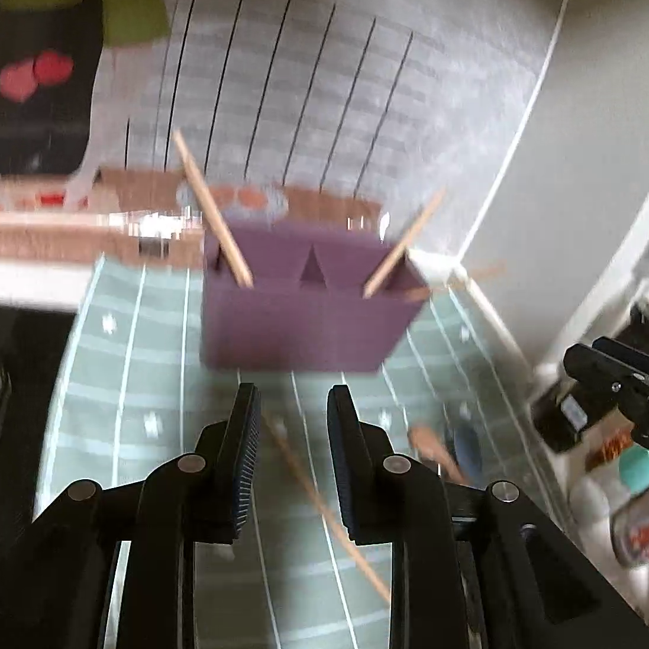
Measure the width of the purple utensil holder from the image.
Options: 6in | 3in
6in
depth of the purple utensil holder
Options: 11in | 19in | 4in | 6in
11in
